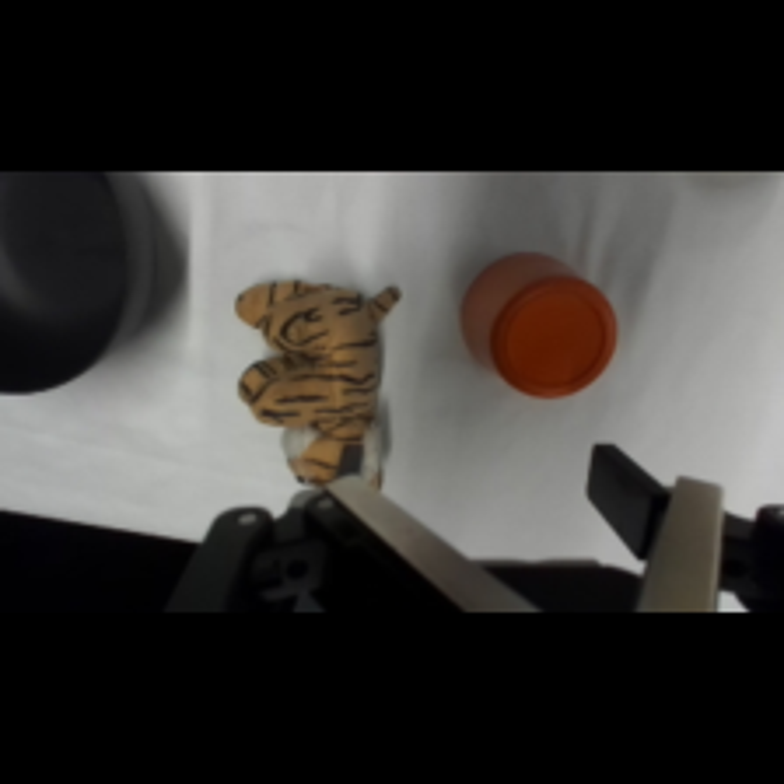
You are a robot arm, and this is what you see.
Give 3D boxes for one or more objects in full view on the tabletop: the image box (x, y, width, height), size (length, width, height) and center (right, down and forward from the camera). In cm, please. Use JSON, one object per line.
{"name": "orange plastic cup", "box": [462, 252, 154, 147], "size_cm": [6.7, 6.0, 8.2], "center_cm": [7.3, -3.8, 23.3]}
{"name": "tiger plush toy", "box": [238, 280, 161, 206], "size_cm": [11.9, 9.0, 8.2], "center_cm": [-4.8, -0.3, 25.6]}

